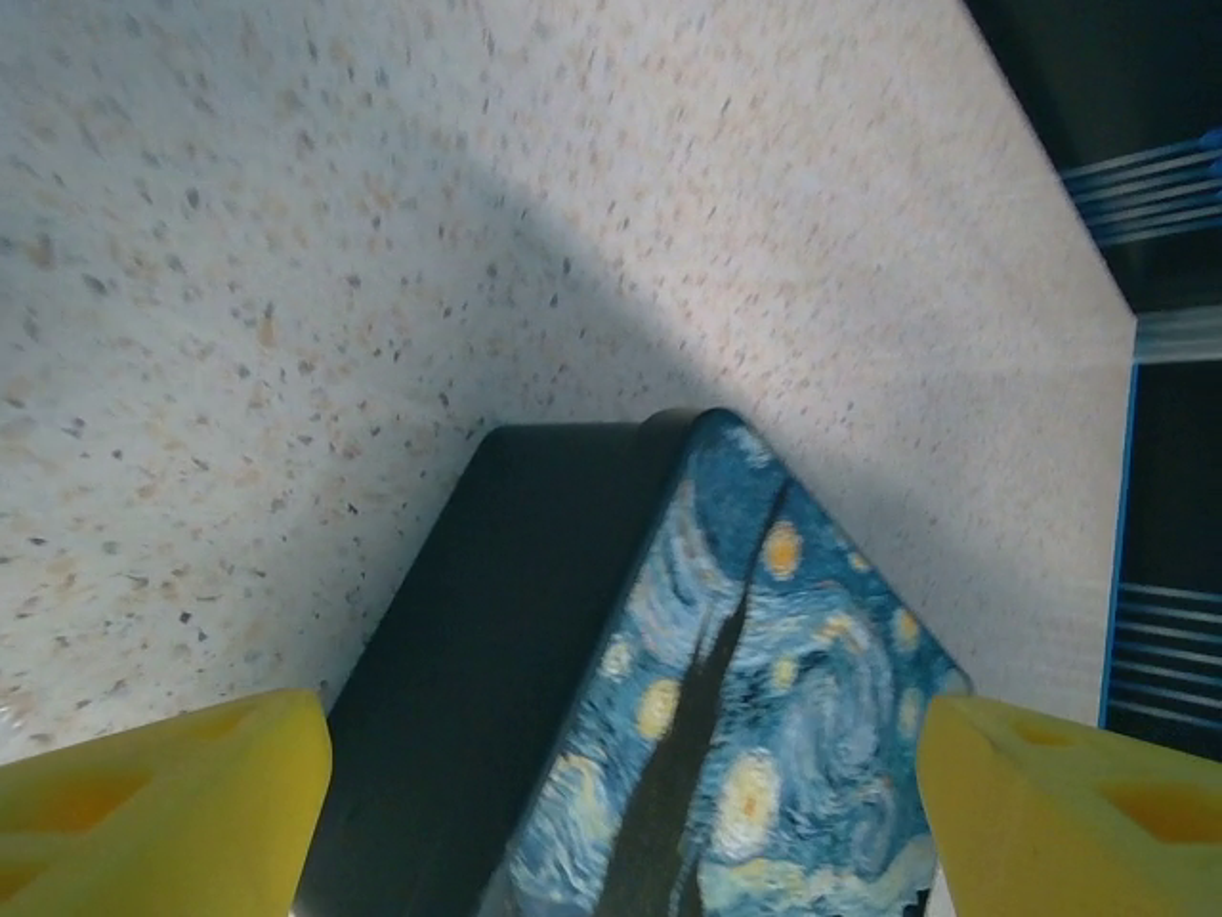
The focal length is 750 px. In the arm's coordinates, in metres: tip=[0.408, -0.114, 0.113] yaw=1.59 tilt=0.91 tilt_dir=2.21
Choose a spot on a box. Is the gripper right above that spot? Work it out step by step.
Box: pixel (764, 726)
Where the gripper would land: (293, 611)
Gap right in the picture ≈ 0.073 m
Gap up in the picture ≈ -0.024 m
Picture right, in the arm's axes = (cos(yaw), sin(yaw)) = (cos(1.59), sin(1.59)) = (-0.019, 1.000)
Picture up, in the arm's axes = (-sin(yaw), cos(yaw)) = (-1.000, -0.019)
Move = gap right × picture right + gap up × picture up = 0.073 × (-0.019, 1.000) + (-0.024) × (-1.000, -0.019) = (0.023, 0.073) m
Target = tip + move = (0.408, -0.114) + (0.023, 0.073) = (0.431, -0.041) m
Length of the move = √(0.023² + 0.073²) = 0.077 m
Lined up (within 0.02 m)? 0.077 ≥ 0.02, so no
